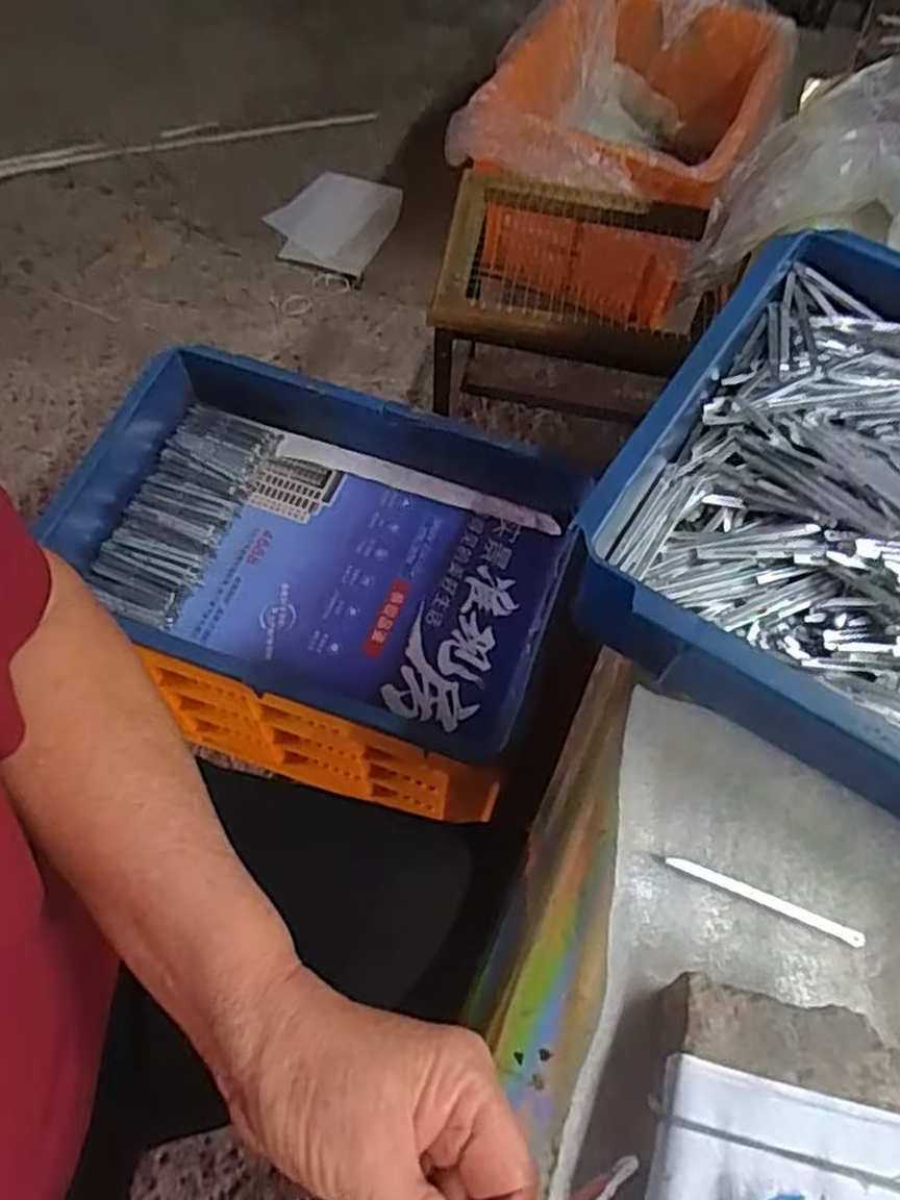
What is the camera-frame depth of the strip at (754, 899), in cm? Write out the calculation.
Edges: (664, 858), (864, 944)
Real size parallel to the image plane ≈ 9.7 cm
Apparent size = √((864 − 664)² + (944 − 858)²) = 218 px
Focal length ≈ 810 px
Distance from the camera = focal length × real size / apparent size = 810 × 9.7 / 218 = 36.0 cm
